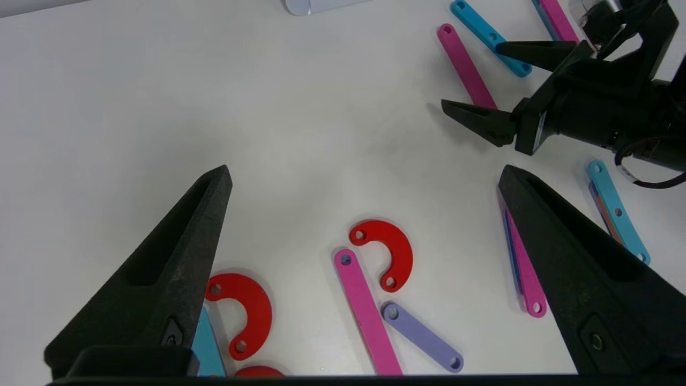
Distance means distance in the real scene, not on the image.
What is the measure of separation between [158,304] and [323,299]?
0.24m

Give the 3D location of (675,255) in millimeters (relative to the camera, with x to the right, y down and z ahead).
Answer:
(366, 71, 374)

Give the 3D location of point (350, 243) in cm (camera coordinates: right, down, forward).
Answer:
(1.0, 4.9, 31.7)

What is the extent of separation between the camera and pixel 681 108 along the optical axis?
0.782ft

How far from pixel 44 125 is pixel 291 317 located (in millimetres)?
269

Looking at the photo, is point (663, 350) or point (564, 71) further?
point (564, 71)

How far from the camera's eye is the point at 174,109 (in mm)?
317

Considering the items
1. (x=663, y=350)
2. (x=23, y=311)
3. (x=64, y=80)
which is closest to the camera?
(x=663, y=350)

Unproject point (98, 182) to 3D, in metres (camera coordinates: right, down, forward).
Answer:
(-0.206, -0.007, 0.292)

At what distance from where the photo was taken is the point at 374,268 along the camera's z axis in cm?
31.6

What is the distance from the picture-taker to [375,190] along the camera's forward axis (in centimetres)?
33.2

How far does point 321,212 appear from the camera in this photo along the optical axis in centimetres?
31.8

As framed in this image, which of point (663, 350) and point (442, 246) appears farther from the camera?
point (442, 246)

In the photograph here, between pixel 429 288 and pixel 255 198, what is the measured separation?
18.0 centimetres

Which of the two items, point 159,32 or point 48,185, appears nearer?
point 48,185

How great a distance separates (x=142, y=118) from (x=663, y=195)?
21.86 inches

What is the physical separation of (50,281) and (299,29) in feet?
1.03

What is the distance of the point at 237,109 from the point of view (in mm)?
327

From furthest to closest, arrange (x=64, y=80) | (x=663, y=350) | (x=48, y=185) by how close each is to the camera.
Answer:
(x=64, y=80) → (x=48, y=185) → (x=663, y=350)

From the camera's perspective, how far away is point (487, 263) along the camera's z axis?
33.6 cm

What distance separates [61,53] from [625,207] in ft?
1.93

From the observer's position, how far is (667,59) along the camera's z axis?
433 millimetres

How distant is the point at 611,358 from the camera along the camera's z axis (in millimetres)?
73
